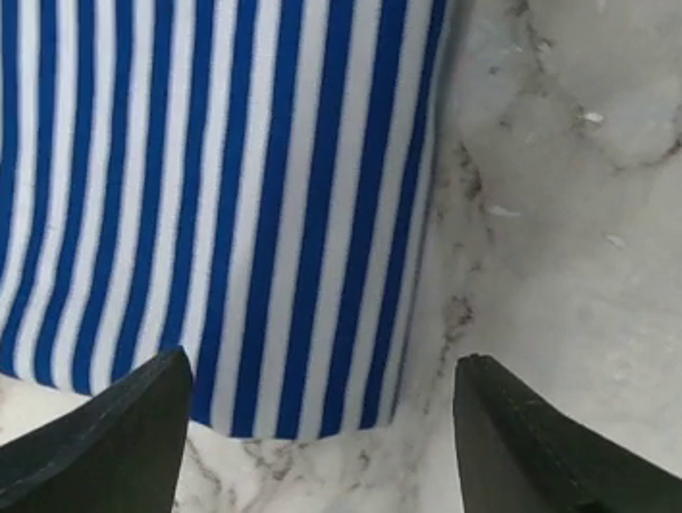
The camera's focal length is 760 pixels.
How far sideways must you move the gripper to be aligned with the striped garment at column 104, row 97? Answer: Maybe 53 mm to the left.
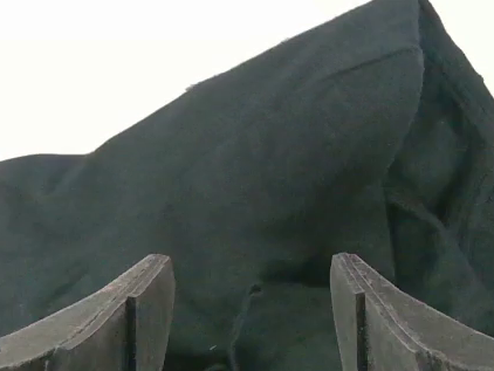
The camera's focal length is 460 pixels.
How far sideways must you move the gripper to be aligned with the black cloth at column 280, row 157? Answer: Maybe 11 mm to the right.
